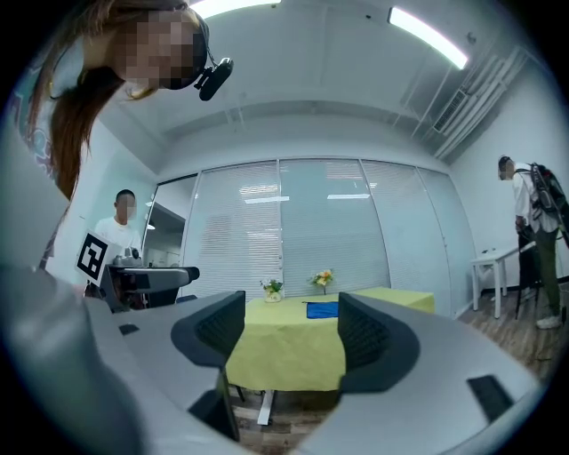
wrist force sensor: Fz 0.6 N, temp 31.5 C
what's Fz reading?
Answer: Fz is reading 0.6 N.
Determine whether point (252, 259) or point (199, 211) is closer to the camera.
Answer: Point (252, 259).
What's nearer the camera in this picture, point (375, 141) or point (344, 210)?
Answer: Point (344, 210).
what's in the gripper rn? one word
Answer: Nothing
Please report the distance between the lens and the towel @ (321, 309). Use metres.
Answer: 0.7 meters.
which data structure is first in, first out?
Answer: A queue
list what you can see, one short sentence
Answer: I can see gripper jaws, a table with a yellow-green cloth, two small flower arrangements, a blue folded item, blinds, a white side table and three people.
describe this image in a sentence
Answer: A wide-angle gripper camera view of a white room with a cloth-covered table in front of glass panels with blinds, and a few people standing around.
